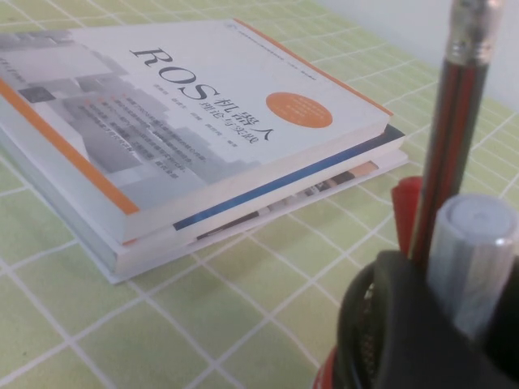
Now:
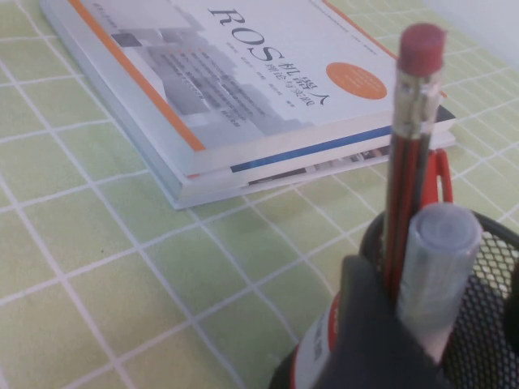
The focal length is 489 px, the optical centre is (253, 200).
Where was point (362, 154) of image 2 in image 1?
[316, 186]
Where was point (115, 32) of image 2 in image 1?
[23, 87]
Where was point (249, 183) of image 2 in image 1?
[197, 238]
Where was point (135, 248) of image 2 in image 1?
[65, 342]
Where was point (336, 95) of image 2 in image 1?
[280, 127]
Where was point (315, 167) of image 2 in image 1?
[269, 208]
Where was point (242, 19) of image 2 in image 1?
[170, 58]
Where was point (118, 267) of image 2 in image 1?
[46, 372]
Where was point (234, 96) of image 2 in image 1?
[168, 143]
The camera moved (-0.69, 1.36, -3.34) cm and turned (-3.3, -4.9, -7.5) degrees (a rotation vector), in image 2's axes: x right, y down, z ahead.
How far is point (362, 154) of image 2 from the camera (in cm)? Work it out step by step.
Same point in image 1: (316, 186)
Lens distortion: small
Corrected for the turn = (316, 186) rotated by (3.3, 4.9, 7.5) degrees = (362, 169)
Disparity in y = 169 - 154 = 15 px
Pixels from centre = 169 - 200 = -31 px
Depth = (focal length · move down - pixels from centre · move ahead) / disparity = (489 · 1.36 - (-31) · (-3.34)) / 15 = (665.04 - 103.54) / 15 = 561.5 / 15 = 37.4 cm
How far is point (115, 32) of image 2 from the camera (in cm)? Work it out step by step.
Same point in image 1: (23, 87)
Lens distortion: small
Corrected for the turn = (23, 87) rotated by (3.3, 4.9, 7.5) degrees = (87, 35)
Disparity in x = 87 - 115 = -28 px
Pixels from centre = 87 - 253 = -166 px
Depth = (focal length · move right - pixels from centre · move ahead) / disparity = (489 · (-0.69) - (-166) · (-3.34)) / (-28) = (-337.41 - 554.44) / (-28) = -891.85 / (-28) = 31.9 cm
